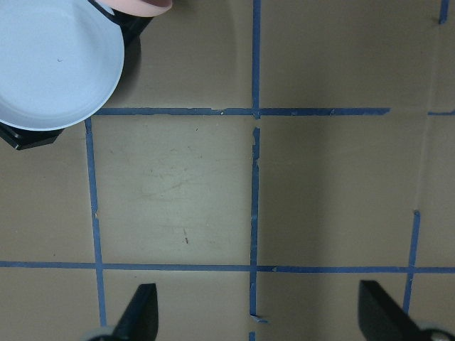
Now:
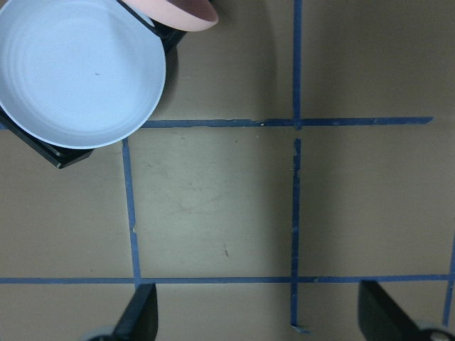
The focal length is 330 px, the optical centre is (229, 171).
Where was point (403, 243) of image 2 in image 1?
[361, 234]
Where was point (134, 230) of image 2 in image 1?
[96, 215]
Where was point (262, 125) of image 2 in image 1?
[222, 114]
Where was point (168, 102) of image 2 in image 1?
[131, 90]
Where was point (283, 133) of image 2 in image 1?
[242, 123]
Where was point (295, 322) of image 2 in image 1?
[254, 311]
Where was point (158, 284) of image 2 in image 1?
[119, 270]
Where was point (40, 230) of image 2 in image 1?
[4, 213]
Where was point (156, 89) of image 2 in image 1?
[115, 75]
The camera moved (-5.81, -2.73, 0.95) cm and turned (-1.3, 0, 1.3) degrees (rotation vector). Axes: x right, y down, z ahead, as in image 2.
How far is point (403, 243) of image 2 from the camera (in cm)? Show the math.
Match in image 1: (361, 234)
Lens distortion: small
Without the rotation = (361, 234) rotated by (1.3, 0, -1.3) degrees = (362, 223)
Disparity in x = 362 - 403 = -41 px
Pixels from centre = 362 - 229 = 133 px
Depth = (focal length * move right - pixels from centre * move ahead) / disparity = (330 * (-5.81) - 133 * 0.95) / (-41) = (-1917.3 - 126.35) / (-41) = -2043.65 / (-41) = 49.8 cm
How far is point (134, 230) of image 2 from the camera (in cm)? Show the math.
Match in image 1: (96, 215)
Lens distortion: small
Without the rotation = (96, 215) rotated by (1.3, 0, -1.3) degrees = (97, 210)
Disparity in x = 97 - 134 = -37 px
Pixels from centre = 97 - 229 = -132 px
Depth = (focal length * move right - pixels from centre * move ahead) / disparity = (330 * (-5.81) - (-132) * 0.95) / (-37) = (-1917.3 - (-125.4)) / (-37) = -1791.9 / (-37) = 48.4 cm
